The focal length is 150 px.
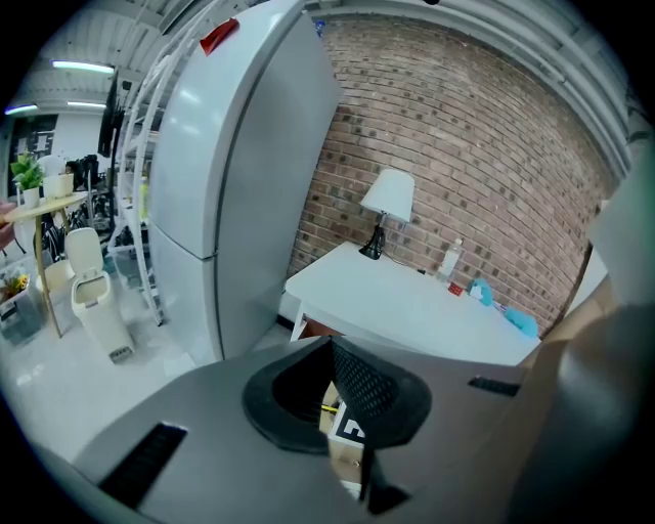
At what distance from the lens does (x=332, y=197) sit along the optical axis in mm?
799

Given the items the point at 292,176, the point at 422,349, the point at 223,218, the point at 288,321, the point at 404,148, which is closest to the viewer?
the point at 422,349

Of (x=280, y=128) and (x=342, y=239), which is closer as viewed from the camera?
(x=280, y=128)

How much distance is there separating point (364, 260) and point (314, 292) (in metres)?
0.348

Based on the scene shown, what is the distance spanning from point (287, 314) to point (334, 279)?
2.641 ft

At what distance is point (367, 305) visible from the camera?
316 millimetres

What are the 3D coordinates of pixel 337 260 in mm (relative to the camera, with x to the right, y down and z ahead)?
(24, 7, 493)

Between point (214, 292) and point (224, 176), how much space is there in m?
0.350

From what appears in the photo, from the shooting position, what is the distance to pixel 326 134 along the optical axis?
715mm

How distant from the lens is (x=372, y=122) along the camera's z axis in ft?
2.074

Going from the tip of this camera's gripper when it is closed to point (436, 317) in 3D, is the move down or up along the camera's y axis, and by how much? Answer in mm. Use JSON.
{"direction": "down", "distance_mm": 105}

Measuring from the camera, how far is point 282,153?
1.527 ft

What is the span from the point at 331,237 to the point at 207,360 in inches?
34.62

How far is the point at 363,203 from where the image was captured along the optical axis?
58.9 cm

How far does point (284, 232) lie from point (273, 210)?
0.157 meters

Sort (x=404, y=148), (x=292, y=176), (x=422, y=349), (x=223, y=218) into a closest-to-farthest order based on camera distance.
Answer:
(x=422, y=349)
(x=223, y=218)
(x=292, y=176)
(x=404, y=148)

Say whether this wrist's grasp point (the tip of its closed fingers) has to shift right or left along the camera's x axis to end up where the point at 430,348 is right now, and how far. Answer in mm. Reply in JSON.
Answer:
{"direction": "right", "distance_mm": 188}

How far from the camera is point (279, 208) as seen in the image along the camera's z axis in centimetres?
60.1

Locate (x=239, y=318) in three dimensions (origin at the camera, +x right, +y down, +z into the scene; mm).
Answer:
(-404, 274, 614)

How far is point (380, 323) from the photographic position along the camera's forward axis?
0.899 ft

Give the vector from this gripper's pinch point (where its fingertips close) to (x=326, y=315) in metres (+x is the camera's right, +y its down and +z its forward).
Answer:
(-0.014, 0.077, 0.228)

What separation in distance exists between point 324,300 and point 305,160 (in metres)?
0.615

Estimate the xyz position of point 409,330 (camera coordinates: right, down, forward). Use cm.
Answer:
(16.6, 14.8, 28.1)

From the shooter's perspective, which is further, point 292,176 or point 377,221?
point 377,221

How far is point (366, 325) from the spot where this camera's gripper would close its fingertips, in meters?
0.172

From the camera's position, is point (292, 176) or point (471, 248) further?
point (471, 248)

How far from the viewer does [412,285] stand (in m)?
0.513
